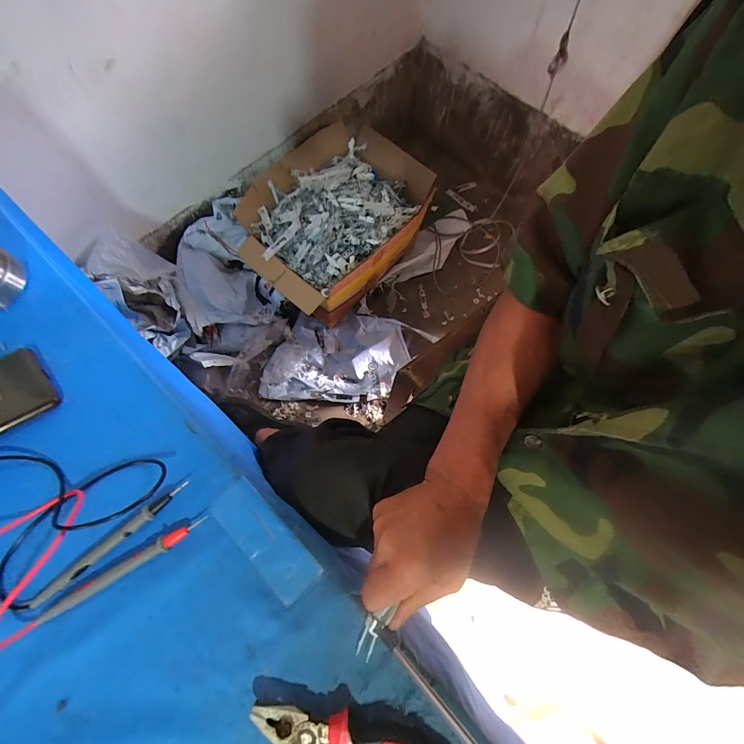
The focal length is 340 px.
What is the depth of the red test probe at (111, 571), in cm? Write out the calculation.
Edges: (31, 623), (206, 517)
Real span ≈ 17.7 cm
Apparent span = √((206 − 31)² + (623 − 517)²) = 205 px
Distance = focal length × real span ÷ apparent span = 340 × 17.7 ÷ 205 = 29.4 cm
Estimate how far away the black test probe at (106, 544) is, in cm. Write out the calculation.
Edges: (28, 608), (189, 480)
Real span ≈ 18.0 cm
Apparent span = √((189 − 28)² + (608 − 480)²) = 206 px
Distance = focal length × real span ÷ apparent span = 340 × 18.0 ÷ 206 = 29.7 cm
